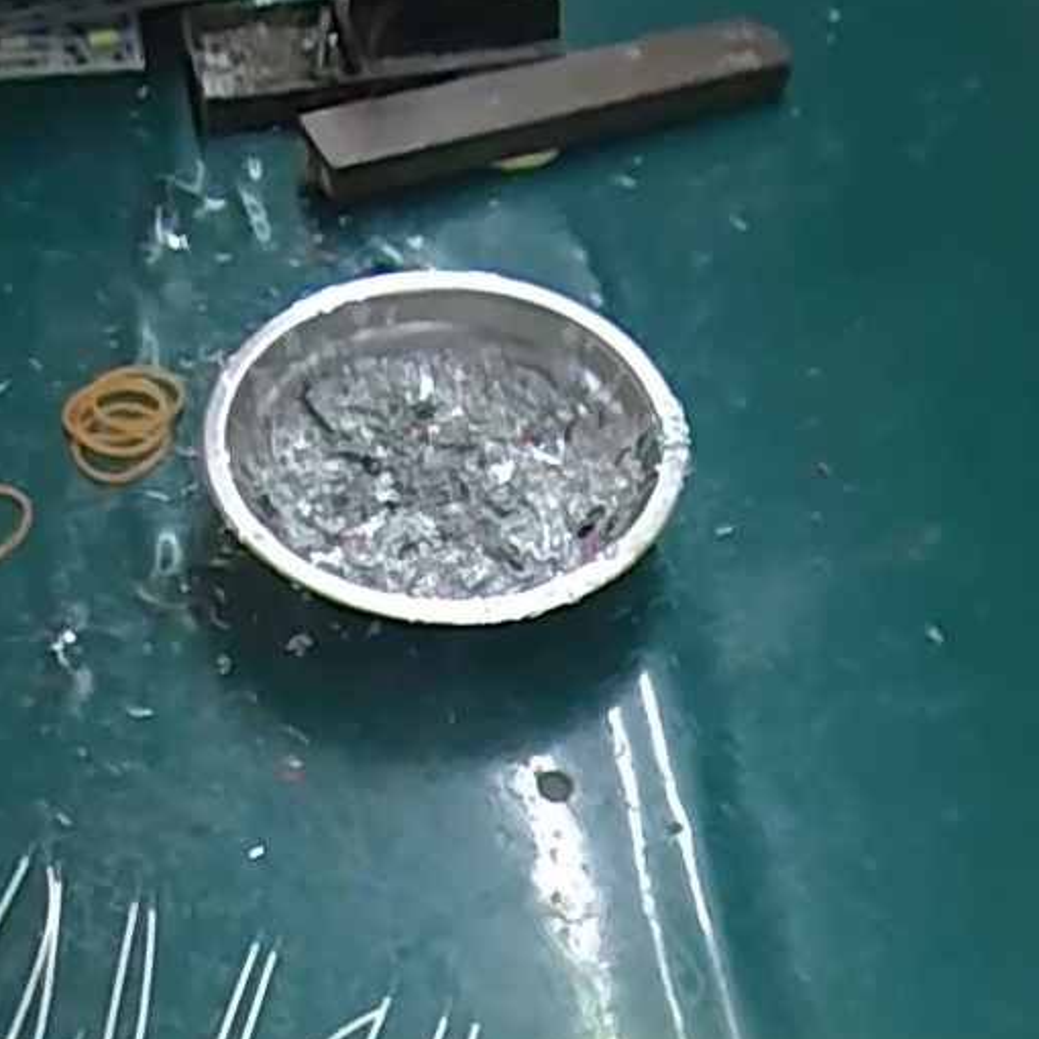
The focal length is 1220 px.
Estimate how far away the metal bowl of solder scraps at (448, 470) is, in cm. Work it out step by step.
Edge pixels: (202, 449), (690, 449)
Physical size ≈ 13.7 cm
Apparent size = 690 − 202 = 488 px
Distance from the camera = focal length × physical size ÷ apparent size = 1220 × 13.7 ÷ 488 = 34.2 cm
